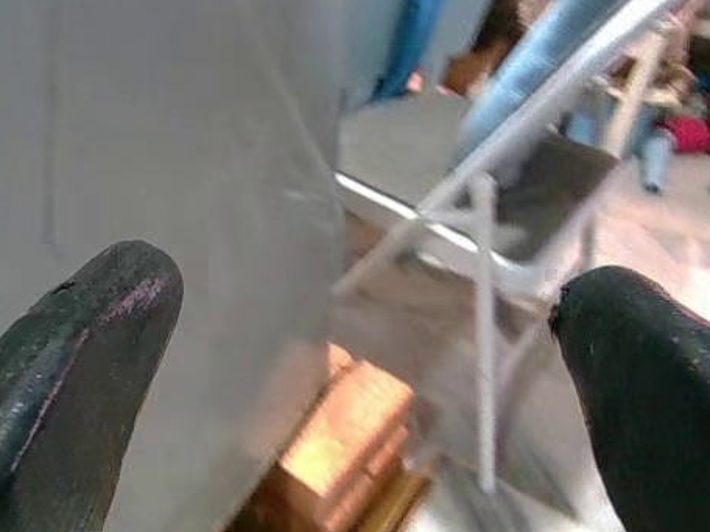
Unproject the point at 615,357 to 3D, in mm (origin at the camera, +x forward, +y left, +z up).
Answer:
(88, -35, -12)

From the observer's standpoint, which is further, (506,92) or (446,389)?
(446,389)

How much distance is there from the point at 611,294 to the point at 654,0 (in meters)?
0.559

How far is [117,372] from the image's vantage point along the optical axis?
77 millimetres

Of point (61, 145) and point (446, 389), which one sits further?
point (446, 389)

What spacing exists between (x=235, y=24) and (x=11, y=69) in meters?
0.178

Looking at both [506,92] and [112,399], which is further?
[506,92]

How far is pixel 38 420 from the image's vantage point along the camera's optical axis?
0.059m

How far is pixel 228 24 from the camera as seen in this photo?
40.9 centimetres

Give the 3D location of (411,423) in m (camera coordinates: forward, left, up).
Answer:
(1.031, -0.090, -0.256)

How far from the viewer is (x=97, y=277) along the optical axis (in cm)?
8.3

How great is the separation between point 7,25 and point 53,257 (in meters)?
0.122

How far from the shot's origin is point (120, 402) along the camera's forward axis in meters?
0.079

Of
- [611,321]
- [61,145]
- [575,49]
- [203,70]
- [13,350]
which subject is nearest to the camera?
[13,350]

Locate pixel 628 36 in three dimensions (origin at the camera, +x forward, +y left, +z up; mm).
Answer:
(566, -237, 200)

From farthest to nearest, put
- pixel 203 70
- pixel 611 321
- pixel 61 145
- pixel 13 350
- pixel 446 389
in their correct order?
pixel 446 389, pixel 203 70, pixel 61 145, pixel 611 321, pixel 13 350

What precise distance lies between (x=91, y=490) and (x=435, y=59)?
108.8 centimetres

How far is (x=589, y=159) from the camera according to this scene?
961mm

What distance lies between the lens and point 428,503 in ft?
3.046

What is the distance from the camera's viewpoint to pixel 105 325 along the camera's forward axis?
0.073 m

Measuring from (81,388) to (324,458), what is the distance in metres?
0.726

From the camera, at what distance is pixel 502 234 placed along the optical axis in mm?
796

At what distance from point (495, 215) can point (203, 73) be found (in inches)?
19.91
